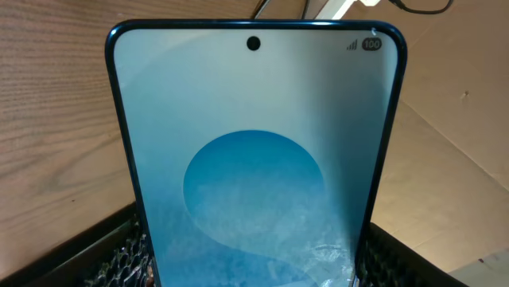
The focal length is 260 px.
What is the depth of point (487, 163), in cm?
72.3
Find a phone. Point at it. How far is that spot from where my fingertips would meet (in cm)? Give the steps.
Where the fingertips would meet: at (253, 235), depth ~ 9.5 cm
Phone: at (257, 100), depth ~ 6.9 cm
Ahead = object depth - fingertip depth = 6.9 - 9.5 = -2.6 cm
Right of the fingertips ~ 0.1 cm
Down from the fingertips ~ -4.5 cm
Total distance = sqrt(ahead**2 + right**2 + down**2) = sqrt((-2.6)**2 + 0.1**2 + (-4.5)**2) = 5.2 cm
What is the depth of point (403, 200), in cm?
84.9
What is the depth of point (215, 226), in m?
0.083
